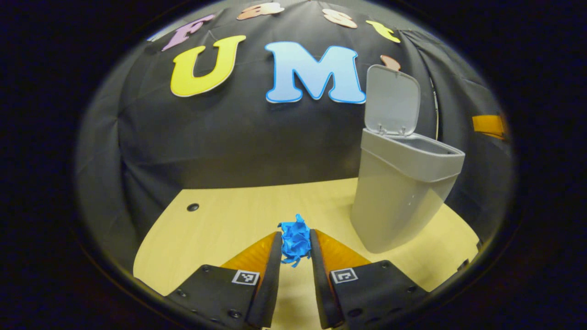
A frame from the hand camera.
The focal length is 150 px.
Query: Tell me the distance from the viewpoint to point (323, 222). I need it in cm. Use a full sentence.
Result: The depth of point (323, 222) is 43.9 cm.
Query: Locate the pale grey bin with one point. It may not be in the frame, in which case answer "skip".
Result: (399, 192)
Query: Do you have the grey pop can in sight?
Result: no
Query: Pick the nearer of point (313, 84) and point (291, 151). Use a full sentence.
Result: Measured from the camera, the closer of point (313, 84) and point (291, 151) is point (313, 84).
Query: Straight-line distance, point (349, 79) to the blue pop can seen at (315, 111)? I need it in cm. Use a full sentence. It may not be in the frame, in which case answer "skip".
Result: skip
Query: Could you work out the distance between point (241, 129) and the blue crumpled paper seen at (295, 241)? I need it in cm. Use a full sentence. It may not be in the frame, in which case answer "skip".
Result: A string stretched from point (241, 129) to the blue crumpled paper seen at (295, 241) would measure 49.8 cm.
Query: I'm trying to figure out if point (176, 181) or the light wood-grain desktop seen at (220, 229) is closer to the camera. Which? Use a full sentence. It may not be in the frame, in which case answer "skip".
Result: Out of point (176, 181) and the light wood-grain desktop seen at (220, 229), closest to the camera is the light wood-grain desktop seen at (220, 229).
